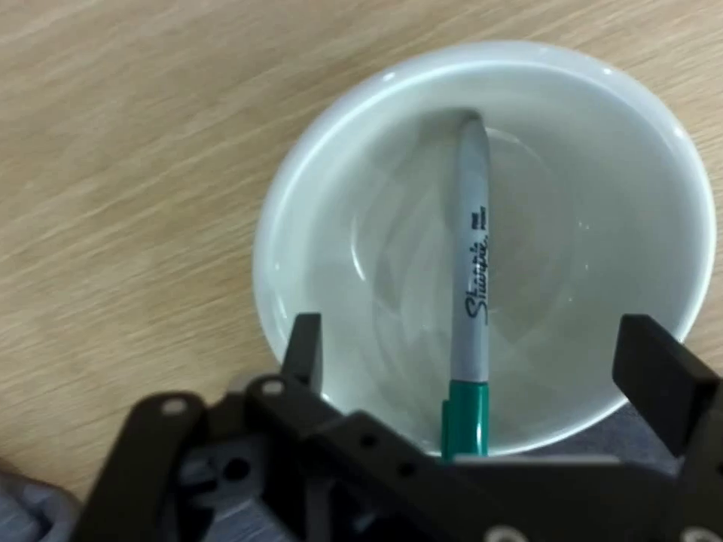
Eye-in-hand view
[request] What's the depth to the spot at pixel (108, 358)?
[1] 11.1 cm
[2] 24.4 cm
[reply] 2
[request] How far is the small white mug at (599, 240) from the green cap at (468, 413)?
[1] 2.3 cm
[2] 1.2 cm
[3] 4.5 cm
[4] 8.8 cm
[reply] 4
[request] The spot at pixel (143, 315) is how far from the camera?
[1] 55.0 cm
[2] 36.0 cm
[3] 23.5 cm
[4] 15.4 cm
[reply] 3
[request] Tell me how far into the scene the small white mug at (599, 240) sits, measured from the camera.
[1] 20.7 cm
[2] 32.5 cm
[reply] 1
